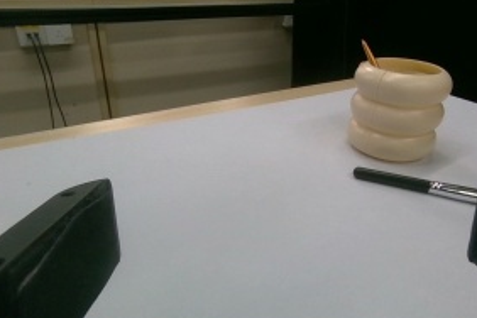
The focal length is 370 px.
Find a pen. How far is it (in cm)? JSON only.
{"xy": [455, 191], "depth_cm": 35.0}
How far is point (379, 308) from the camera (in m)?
0.234
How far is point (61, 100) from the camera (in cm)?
140.6
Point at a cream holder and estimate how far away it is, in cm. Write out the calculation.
Location: (403, 87)
Edges: (350, 101), (442, 117)
Size in pixels = √((442 - 350)² + (117 - 101)²) = 93 px
True size ≈ 9.9 cm
Depth = focal length · true size / size in pixels = 370 · 9.9 / 93 = 39.4 cm
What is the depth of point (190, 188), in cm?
35.3
